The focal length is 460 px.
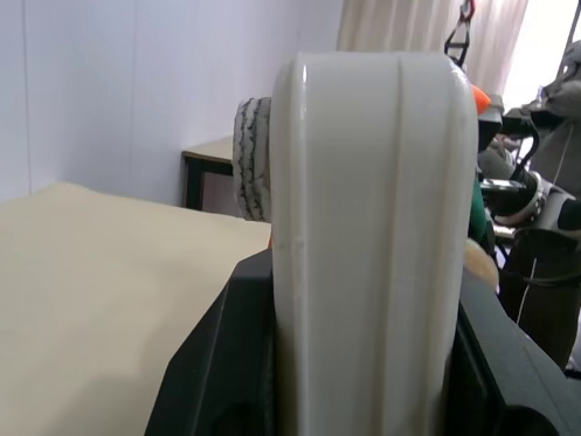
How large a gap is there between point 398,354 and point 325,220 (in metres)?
0.02

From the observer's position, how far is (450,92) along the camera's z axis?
0.06 meters

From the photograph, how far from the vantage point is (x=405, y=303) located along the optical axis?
6.1 cm

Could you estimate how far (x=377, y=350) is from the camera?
2.41 inches

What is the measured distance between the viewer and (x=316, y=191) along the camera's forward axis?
6.1 cm

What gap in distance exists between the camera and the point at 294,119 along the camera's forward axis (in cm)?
6.2

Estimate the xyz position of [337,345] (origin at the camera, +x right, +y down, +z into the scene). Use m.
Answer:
(0.006, 0.017, 0.061)

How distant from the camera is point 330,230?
0.06 meters

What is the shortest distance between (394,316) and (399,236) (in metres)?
0.01

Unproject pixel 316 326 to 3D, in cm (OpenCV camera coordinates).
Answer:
(0.3, 1.5, 6.2)

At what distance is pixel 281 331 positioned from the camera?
0.210ft

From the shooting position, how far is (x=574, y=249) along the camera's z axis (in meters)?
0.41

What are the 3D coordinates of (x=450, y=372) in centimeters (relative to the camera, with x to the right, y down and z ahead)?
(2.3, 2.2, 6.3)

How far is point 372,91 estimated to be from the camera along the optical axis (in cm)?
6.2

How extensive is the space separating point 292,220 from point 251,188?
0.01 m

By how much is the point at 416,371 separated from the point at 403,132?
32 mm

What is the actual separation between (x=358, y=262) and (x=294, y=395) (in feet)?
0.07
